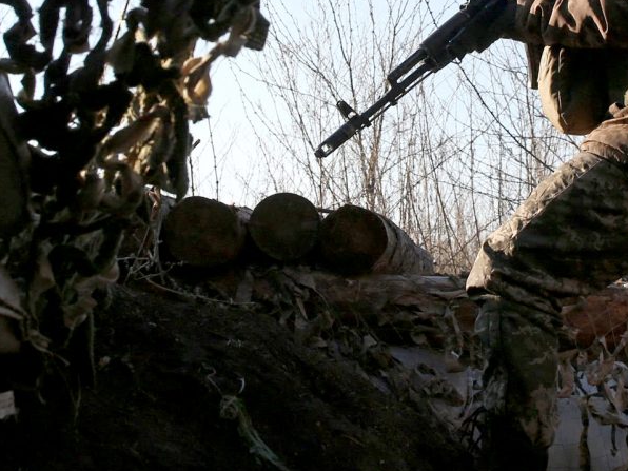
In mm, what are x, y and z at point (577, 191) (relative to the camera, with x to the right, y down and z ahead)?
(618, -104, 2937)

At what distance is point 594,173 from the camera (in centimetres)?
293

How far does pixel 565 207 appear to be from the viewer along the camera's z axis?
9.66ft

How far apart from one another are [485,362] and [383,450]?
61 centimetres

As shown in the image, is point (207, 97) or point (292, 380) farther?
point (292, 380)

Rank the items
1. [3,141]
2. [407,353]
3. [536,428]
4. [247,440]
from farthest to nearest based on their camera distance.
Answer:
[407,353], [536,428], [247,440], [3,141]

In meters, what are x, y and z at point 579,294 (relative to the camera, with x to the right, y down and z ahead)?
(0.63, 0.14, 3.00)

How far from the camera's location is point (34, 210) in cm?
189

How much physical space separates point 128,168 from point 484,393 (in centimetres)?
144

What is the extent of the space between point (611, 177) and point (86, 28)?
5.00ft

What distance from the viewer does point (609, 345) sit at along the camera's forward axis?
3873mm

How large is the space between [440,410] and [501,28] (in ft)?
3.46

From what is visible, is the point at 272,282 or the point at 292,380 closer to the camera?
the point at 292,380

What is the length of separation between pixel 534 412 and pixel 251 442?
978mm

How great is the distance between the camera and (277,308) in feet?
12.4

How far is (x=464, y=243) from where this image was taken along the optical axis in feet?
26.1

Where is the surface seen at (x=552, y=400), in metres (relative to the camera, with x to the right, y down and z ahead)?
(0.57, 0.39, 3.01)

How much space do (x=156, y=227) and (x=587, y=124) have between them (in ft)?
4.56

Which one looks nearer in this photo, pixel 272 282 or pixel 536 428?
pixel 536 428

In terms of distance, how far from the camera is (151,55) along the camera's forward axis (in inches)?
69.7

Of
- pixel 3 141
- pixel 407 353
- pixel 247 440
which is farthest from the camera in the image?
pixel 407 353

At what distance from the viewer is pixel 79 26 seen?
179 centimetres

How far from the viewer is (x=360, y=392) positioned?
9.44 ft
